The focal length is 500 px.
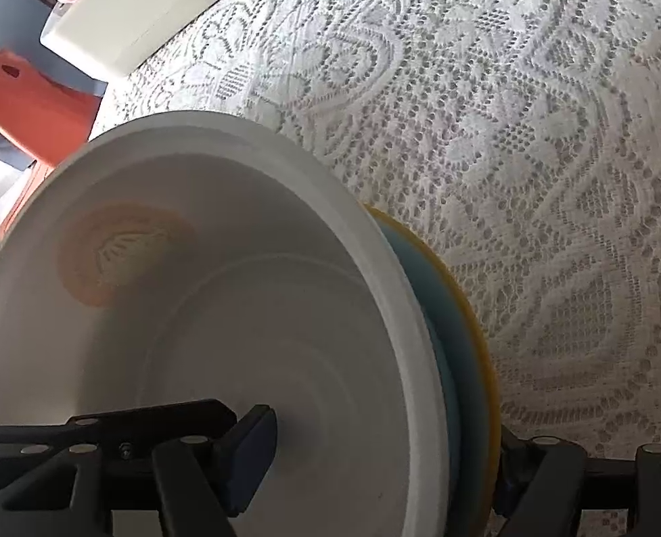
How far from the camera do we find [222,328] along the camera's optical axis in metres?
0.15

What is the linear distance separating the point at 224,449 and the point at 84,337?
2.77 inches

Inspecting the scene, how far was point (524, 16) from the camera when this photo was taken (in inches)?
8.37

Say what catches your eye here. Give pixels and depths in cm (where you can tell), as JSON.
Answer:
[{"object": "white bowl", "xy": [224, 328], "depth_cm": 14.7}, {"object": "yellow-rimmed plate", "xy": [472, 354]}]

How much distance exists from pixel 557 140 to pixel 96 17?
1.327ft

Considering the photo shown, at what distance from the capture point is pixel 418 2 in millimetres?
258

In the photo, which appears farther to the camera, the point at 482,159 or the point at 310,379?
the point at 482,159

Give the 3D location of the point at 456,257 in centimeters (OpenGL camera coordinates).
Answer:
(5.0, 0.5, -19.7)

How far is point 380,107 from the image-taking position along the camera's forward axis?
248mm

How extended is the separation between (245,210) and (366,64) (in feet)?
0.57

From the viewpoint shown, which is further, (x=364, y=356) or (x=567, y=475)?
(x=364, y=356)

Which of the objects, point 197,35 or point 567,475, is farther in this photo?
point 197,35

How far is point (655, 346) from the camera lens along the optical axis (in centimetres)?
14.2

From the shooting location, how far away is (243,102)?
1.050ft

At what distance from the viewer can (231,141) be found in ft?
0.33

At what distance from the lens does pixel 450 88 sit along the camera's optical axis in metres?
0.23

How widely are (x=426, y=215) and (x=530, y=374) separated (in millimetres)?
81

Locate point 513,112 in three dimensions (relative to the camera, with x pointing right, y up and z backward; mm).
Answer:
(78, 69, -202)
